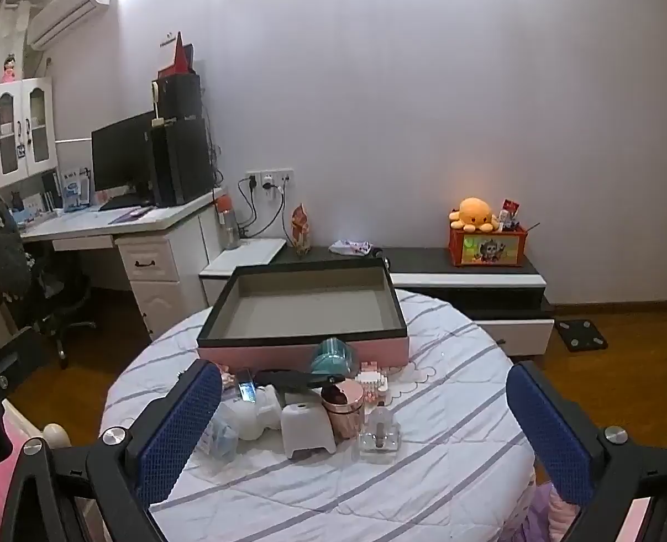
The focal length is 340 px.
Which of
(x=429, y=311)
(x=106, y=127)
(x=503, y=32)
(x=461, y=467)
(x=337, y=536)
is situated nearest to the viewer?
(x=337, y=536)

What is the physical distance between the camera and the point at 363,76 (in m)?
1.328

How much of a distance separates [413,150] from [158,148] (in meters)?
1.129

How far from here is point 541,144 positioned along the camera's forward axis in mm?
1298

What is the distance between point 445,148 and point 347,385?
133.6 centimetres

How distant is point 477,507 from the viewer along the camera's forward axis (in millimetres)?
237

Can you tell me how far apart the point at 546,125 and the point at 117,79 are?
91.74 inches

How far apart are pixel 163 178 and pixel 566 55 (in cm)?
194.3

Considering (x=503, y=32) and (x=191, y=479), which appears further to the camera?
(x=503, y=32)

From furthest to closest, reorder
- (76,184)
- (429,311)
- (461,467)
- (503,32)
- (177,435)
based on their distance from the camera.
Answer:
1. (76,184)
2. (503,32)
3. (429,311)
4. (461,467)
5. (177,435)

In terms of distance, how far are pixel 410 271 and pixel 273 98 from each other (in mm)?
1007

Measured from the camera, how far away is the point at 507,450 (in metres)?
0.288

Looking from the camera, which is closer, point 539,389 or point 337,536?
point 539,389

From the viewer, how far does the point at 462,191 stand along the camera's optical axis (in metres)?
1.470

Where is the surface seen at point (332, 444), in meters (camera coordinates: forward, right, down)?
(0.321, -0.003, 0.179)

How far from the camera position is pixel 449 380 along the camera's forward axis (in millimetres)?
402

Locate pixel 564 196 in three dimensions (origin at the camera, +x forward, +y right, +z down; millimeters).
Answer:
(1374, 1131, -368)

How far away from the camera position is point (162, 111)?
1.239 m

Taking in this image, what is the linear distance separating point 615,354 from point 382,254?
132.5 cm

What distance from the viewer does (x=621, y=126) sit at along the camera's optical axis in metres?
1.145

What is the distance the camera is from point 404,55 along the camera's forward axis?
125.7cm

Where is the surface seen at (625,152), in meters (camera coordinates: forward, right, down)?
(1.194, 1.492, -0.617)

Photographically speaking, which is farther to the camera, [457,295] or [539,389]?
[457,295]
